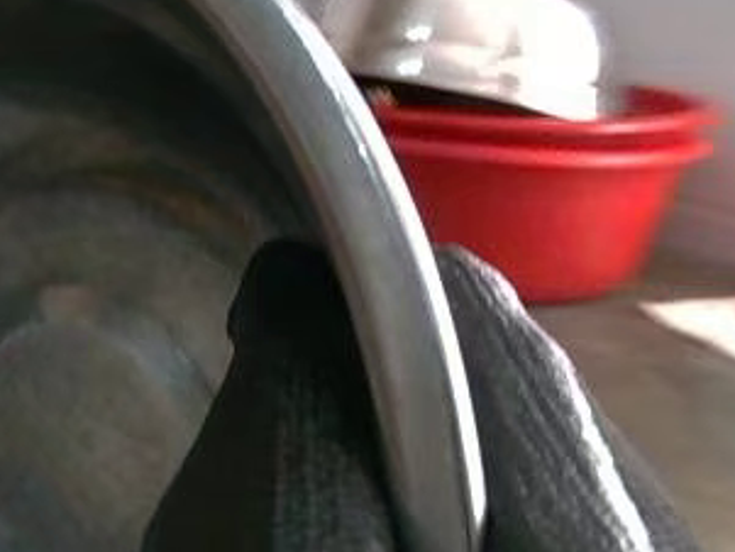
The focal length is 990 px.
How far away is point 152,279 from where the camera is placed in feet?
0.415

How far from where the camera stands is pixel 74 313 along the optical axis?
132 mm

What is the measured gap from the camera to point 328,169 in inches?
2.52

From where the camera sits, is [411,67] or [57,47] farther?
[411,67]

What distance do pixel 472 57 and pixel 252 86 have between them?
50.1cm

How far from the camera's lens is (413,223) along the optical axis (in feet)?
0.213

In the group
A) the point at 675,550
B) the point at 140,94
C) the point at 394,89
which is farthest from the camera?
the point at 394,89

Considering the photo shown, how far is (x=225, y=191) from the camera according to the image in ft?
0.382

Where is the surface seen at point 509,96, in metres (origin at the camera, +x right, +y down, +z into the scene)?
(0.075, -0.096, 0.531)

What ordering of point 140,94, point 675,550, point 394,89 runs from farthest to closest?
point 394,89
point 140,94
point 675,550

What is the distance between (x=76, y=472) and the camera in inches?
5.08

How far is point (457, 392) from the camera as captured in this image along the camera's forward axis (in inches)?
2.49

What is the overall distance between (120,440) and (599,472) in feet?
0.257

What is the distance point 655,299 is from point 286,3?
572 millimetres

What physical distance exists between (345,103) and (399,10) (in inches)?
20.96

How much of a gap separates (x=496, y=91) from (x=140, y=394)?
0.432 meters

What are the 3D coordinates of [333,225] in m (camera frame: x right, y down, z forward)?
(-0.002, -0.003, 0.064)

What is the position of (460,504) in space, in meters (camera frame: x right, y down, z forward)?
(0.006, 0.014, 0.062)

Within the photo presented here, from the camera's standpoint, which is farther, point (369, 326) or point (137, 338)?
point (137, 338)

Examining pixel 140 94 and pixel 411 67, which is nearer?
pixel 140 94

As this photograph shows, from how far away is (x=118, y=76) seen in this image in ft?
0.384

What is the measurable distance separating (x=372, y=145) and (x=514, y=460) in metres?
0.022

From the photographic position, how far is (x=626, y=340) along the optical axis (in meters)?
0.536
